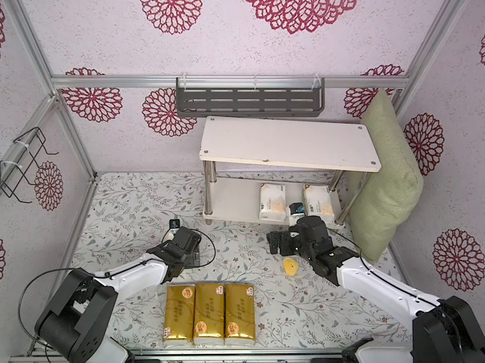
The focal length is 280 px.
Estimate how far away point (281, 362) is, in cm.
78.3
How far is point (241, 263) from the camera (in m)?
0.966
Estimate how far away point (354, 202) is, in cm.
89.6
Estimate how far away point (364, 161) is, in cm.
78.4
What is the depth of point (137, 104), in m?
1.036
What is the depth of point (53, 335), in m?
0.447
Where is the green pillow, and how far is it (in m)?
(383, 198), 0.775 m
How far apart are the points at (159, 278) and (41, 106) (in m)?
0.712
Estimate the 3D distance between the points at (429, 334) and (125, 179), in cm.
111.0
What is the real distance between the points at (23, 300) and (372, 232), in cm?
91.2
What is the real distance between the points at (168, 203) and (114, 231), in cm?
23.1
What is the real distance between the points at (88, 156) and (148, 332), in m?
0.768
